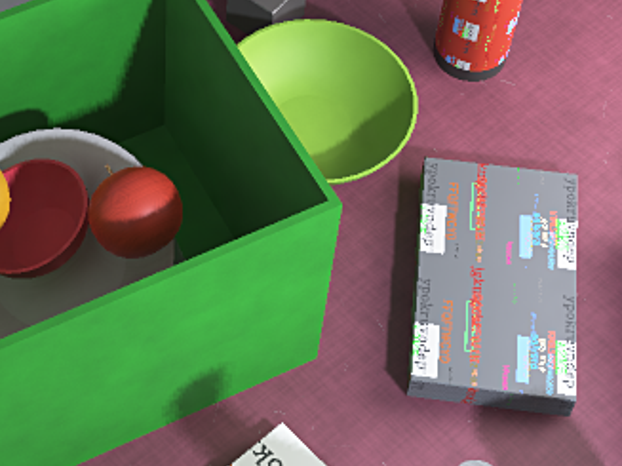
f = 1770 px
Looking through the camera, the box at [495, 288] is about 1.42 meters away.
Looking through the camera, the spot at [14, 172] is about 1.34 meters away.
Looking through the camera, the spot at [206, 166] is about 1.45 meters away.
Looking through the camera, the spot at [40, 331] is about 1.15 meters away.
